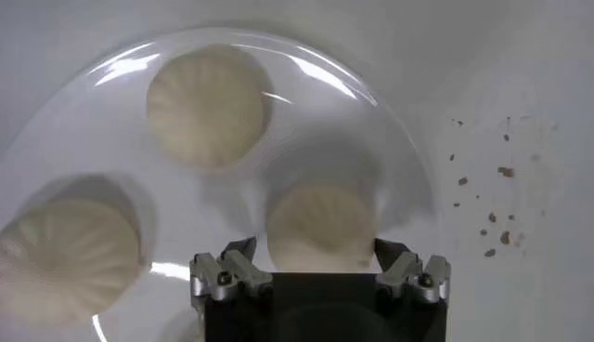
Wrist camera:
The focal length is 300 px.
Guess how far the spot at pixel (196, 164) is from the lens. I'd say 21.8 cm.
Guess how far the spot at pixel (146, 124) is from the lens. I'd say 22.5 cm.
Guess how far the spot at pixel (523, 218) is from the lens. I'd say 25.9 cm.
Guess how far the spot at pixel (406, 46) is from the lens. I'd say 25.9 cm.
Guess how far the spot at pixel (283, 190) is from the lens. I'd say 23.7 cm.
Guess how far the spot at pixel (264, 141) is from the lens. I'd say 23.6 cm.
